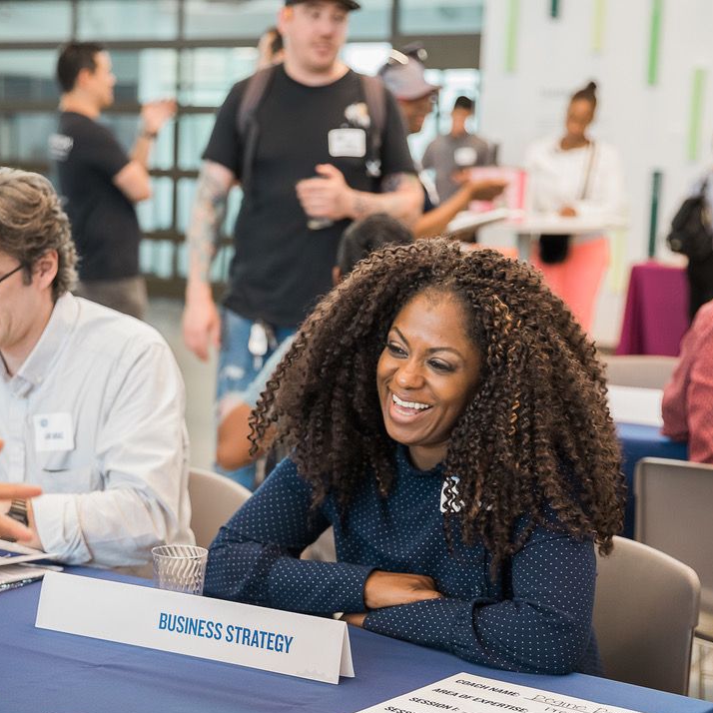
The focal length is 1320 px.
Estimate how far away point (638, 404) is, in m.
3.67
